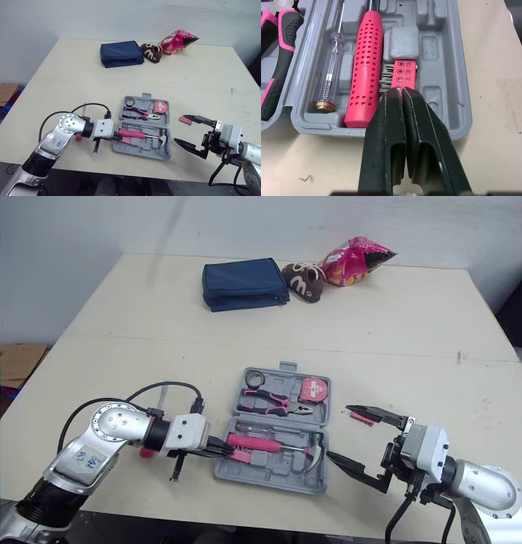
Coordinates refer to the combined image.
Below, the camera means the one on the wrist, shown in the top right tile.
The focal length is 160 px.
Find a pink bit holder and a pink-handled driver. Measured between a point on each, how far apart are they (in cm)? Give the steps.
Pink bit holder: at (403, 71), depth: about 11.6 cm
Pink-handled driver: at (363, 73), depth: about 11.6 cm
Offset across the image: about 3.0 cm
Depth offset = 11.6 - 11.6 = 0.0 cm
Total distance = sqrt(offset across the image^2 + depth offset^2) = sqrt(3.0^2 + 0.0^2) = 3.0 cm
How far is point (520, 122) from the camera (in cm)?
11.2
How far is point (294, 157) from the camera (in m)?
0.117
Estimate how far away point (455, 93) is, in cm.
10.6
